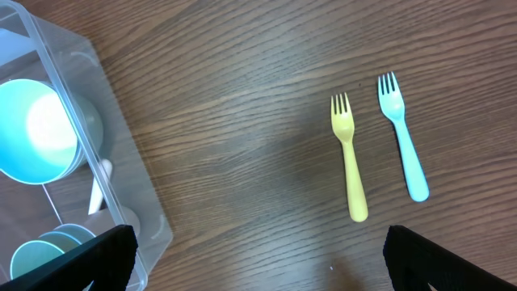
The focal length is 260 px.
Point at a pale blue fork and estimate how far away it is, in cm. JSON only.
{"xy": [390, 95], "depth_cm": 29.9}
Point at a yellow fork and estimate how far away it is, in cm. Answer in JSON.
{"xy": [343, 128], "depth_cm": 30.9}
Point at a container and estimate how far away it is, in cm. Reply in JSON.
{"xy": [47, 55], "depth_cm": 24.4}
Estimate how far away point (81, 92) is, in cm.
28.8
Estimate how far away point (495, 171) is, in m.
0.305
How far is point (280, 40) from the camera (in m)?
0.312
